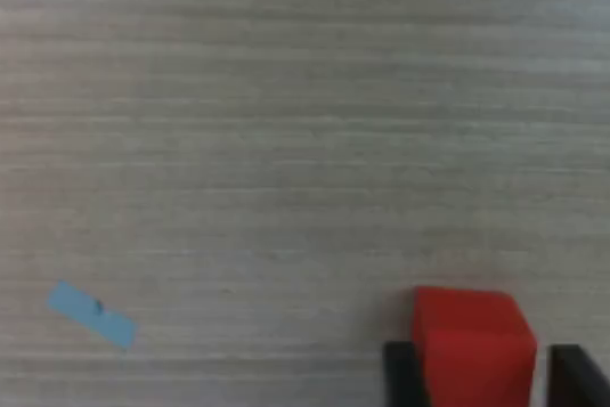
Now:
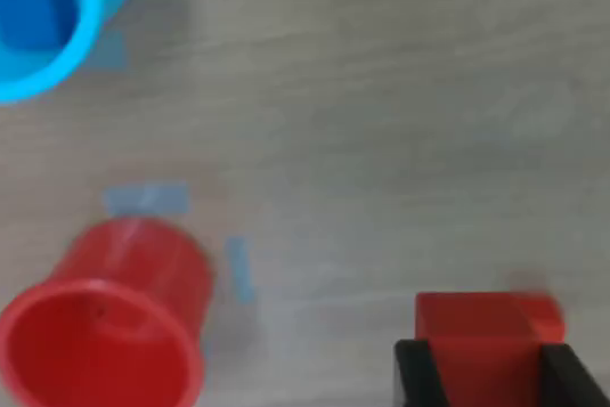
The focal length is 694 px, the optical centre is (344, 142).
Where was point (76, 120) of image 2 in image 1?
out of view
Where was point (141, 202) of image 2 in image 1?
out of view
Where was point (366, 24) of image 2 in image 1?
out of view
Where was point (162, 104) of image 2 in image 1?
out of view
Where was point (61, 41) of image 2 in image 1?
out of view
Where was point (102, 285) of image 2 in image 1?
out of view
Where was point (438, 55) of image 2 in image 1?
out of view
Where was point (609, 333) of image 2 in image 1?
out of view
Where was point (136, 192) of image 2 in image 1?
out of view
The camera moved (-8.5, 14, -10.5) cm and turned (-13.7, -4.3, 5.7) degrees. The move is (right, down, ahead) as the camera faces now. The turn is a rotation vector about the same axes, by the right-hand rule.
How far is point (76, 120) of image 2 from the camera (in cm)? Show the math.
In image 1: out of view, so can't triangulate
Depth ≈ 34.9 cm
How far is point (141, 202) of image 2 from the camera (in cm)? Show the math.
In image 1: out of view, so can't triangulate
Depth ≈ 36.8 cm
